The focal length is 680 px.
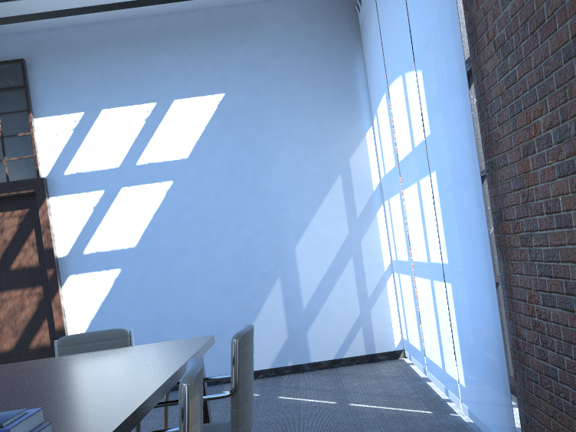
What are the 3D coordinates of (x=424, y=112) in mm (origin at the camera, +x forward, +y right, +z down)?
(4584, 922, -692)

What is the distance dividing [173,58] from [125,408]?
5593 mm

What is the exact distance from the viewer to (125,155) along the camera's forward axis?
737 cm

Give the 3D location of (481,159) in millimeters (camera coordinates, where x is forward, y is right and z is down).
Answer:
(5338, 1528, -444)

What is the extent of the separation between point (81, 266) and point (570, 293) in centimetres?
573

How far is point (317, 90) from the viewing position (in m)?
7.37

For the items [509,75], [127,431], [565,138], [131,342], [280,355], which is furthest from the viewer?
[280,355]

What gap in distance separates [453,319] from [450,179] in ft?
3.29

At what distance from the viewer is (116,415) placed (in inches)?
89.8

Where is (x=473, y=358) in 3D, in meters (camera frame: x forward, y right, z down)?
(4.06, 1.13, 0.87)

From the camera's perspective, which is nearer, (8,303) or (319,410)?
(319,410)

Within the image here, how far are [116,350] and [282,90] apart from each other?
3849mm

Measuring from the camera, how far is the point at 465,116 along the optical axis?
3579 millimetres

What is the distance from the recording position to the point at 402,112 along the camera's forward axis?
214 inches

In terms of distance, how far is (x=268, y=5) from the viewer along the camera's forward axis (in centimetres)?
743

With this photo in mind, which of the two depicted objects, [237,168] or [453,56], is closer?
[453,56]

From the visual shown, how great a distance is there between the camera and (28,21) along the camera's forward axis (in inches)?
314

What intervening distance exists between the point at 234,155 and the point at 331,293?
1.81m

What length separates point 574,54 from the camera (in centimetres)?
236

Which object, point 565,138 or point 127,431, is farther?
point 565,138

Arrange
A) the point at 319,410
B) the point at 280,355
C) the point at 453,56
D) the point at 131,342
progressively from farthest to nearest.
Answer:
the point at 280,355 → the point at 319,410 → the point at 131,342 → the point at 453,56

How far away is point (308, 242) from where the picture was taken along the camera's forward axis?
7280 mm

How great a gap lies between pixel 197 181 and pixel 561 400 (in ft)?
16.7
